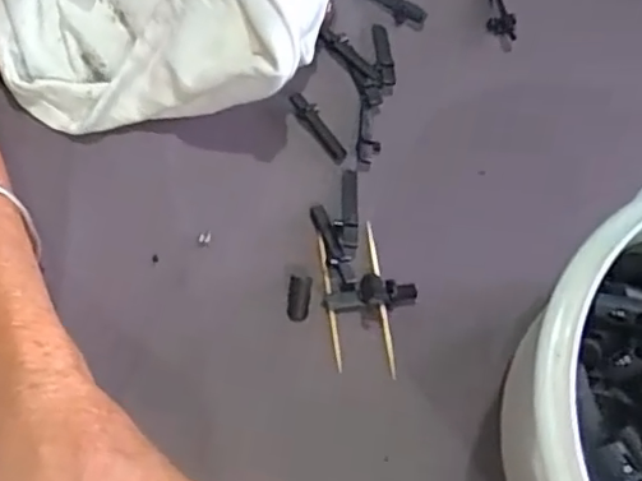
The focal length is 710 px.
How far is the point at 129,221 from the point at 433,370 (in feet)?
0.43

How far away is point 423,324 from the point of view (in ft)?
0.95

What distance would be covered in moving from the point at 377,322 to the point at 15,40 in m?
0.19

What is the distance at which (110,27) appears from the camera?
298 millimetres

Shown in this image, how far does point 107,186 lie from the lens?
29.0 centimetres

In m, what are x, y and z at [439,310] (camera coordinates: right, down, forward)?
(0.044, 0.026, 0.294)

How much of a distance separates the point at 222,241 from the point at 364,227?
58 millimetres

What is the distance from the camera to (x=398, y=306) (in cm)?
28.7

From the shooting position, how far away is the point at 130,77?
0.29m

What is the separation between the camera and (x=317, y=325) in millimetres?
281

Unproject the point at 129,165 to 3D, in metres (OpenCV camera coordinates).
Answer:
(-0.083, -0.033, 0.295)

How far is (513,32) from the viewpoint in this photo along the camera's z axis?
33.4cm

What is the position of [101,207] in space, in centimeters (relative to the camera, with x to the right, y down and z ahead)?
(-9.3, -1.4, 28.7)

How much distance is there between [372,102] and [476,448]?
144 millimetres

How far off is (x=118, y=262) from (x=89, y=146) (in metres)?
0.06

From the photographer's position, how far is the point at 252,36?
0.907 ft

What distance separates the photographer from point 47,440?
194 millimetres
